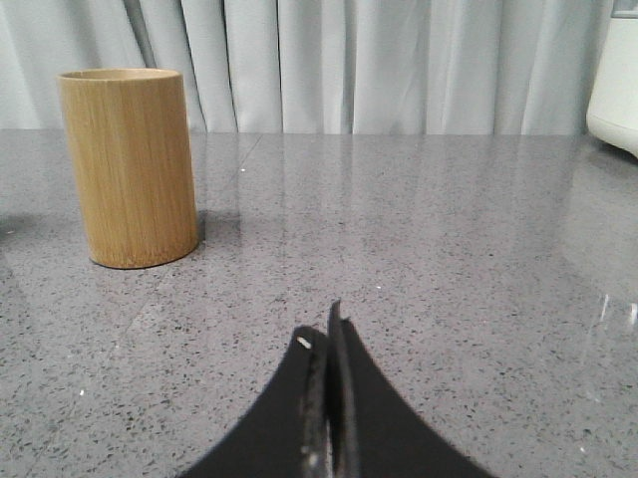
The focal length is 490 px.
Query: What depth would a depth sensor at the camera report for pixel column 285, row 22? In millimeters, please.
Result: 700 millimetres
Query: What depth would a depth sensor at the camera report for the cylinder @ column 131, row 164? In millimeters, please.
Result: 324 millimetres
Query: What depth would a depth sensor at the camera report for pixel column 300, row 320? In millimeters, please.
Result: 293 millimetres
Query: What depth would a depth sensor at the camera report for pixel column 120, row 314? In millimeters, please.
Result: 300 millimetres
Query: What depth would a depth sensor at the camera report for pixel column 153, row 105? In millimeters, please.
Result: 318 millimetres
